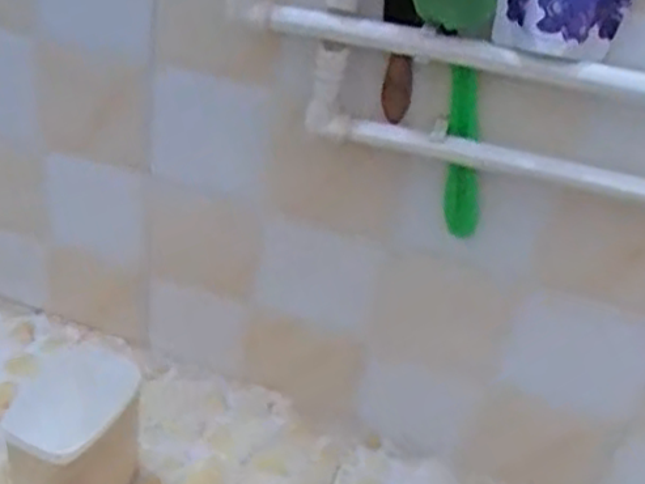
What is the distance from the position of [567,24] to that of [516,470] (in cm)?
54.1

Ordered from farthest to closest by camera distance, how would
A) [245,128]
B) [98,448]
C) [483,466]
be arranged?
[483,466] > [245,128] > [98,448]

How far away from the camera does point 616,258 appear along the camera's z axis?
895mm

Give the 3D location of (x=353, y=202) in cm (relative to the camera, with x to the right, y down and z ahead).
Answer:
(3.2, -4.4, 96.1)

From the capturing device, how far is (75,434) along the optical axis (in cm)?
85.1

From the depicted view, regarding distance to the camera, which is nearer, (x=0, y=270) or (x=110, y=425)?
(x=110, y=425)

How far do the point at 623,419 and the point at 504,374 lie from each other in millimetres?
129

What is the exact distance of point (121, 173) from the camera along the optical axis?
1040 mm

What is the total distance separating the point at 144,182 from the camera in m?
1.04

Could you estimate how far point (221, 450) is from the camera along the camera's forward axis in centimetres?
104.0

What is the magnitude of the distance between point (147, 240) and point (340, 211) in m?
0.27

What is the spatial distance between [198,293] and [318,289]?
15.9 centimetres

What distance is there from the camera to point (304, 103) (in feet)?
2.92

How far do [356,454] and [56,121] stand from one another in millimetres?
620

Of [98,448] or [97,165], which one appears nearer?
[98,448]

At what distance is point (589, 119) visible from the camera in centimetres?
82.3

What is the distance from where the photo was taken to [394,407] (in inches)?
42.88

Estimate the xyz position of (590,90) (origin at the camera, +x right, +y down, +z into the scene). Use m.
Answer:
(0.232, -0.133, 0.795)

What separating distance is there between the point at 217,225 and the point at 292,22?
335 mm

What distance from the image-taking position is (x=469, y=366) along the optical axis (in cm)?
103.1

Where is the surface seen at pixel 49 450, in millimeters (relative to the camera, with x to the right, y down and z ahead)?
(-278, 212, 845)

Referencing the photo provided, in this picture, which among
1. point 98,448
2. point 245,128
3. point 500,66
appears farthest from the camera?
point 245,128

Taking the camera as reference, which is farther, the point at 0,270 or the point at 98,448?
the point at 0,270
